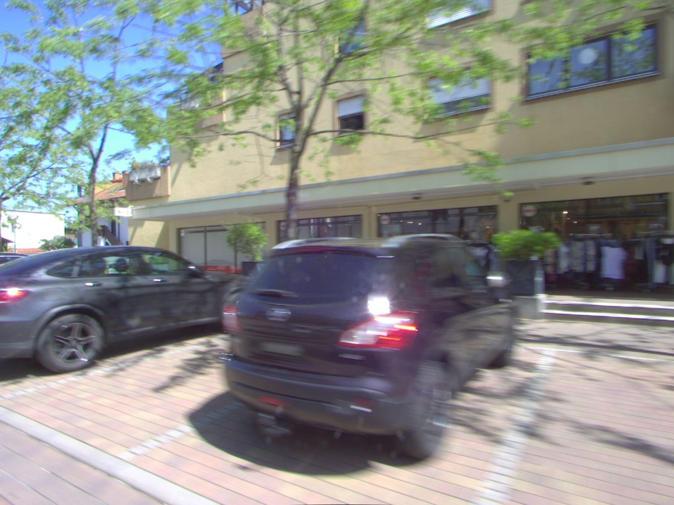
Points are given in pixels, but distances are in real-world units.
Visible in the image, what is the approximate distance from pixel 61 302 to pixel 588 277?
1094 centimetres

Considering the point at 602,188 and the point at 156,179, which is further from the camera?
the point at 156,179

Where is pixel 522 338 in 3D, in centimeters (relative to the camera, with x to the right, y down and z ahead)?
(299, 133, 660)

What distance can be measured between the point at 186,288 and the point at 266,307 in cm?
423

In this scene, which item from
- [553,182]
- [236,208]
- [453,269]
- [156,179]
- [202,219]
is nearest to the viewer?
[453,269]

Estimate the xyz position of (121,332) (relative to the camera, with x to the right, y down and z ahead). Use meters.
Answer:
(-3.08, 1.10, 5.92)

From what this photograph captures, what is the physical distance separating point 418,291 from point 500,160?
6.67 meters

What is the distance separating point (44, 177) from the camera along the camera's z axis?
1944cm

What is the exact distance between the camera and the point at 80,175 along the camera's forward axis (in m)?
17.7

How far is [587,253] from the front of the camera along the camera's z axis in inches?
382

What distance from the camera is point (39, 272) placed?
523 centimetres

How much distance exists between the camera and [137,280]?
6174mm

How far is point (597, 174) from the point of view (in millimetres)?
8747

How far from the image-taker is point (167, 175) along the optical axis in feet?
66.3

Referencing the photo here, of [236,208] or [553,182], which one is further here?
[236,208]

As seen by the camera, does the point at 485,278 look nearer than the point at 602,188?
Yes

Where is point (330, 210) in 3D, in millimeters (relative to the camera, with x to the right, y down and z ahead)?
(-232, -1465, 14953)

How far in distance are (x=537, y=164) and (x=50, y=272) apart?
9.44 m

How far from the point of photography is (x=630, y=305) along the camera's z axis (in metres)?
7.97

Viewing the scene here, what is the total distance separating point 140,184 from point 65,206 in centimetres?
506

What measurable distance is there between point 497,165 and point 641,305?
3756mm

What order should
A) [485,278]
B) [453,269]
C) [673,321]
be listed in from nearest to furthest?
[453,269] → [485,278] → [673,321]

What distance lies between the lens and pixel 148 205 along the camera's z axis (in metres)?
17.5
